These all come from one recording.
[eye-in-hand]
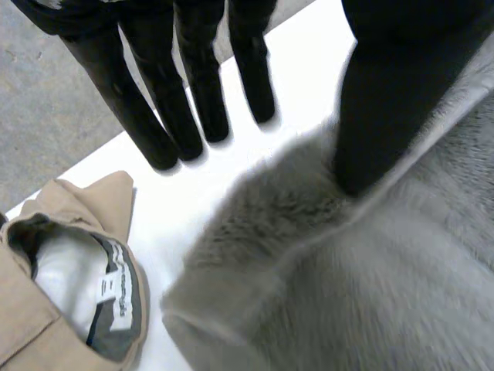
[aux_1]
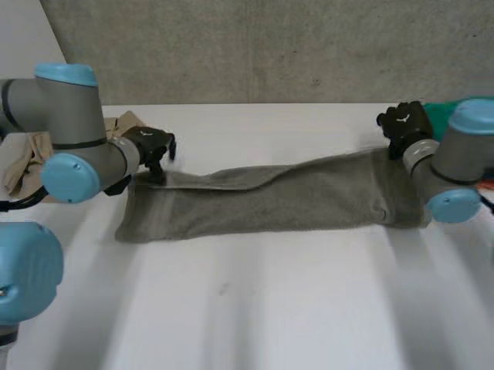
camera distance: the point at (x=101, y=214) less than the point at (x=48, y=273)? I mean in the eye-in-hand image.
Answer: Nope.
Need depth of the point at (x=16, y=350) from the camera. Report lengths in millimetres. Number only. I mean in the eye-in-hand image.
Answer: 174
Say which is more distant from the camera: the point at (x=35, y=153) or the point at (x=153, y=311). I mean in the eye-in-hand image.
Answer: point at (x=35, y=153)
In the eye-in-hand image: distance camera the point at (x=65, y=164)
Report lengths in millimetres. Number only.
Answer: 496
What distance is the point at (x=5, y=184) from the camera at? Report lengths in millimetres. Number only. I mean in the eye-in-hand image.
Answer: 465
